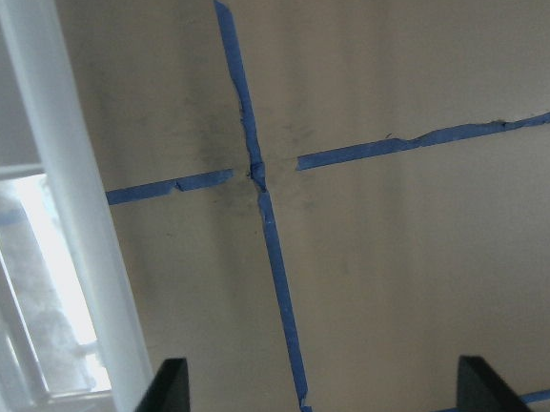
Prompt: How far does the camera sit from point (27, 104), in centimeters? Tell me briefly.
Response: Along the camera's viewing axis, point (27, 104) is 29.9 centimeters out.

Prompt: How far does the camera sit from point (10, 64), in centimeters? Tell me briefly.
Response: Along the camera's viewing axis, point (10, 64) is 29.2 centimeters out.

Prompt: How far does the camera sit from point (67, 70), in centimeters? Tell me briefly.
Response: Along the camera's viewing axis, point (67, 70) is 29.3 centimeters out.

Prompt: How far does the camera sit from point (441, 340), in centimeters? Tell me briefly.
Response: Along the camera's viewing axis, point (441, 340) is 35.4 centimeters out.

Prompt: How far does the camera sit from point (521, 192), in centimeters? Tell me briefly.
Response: Along the camera's viewing axis, point (521, 192) is 32.0 centimeters out.

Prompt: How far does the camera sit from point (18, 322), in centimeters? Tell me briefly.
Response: Along the camera's viewing axis, point (18, 322) is 34.3 centimeters out.

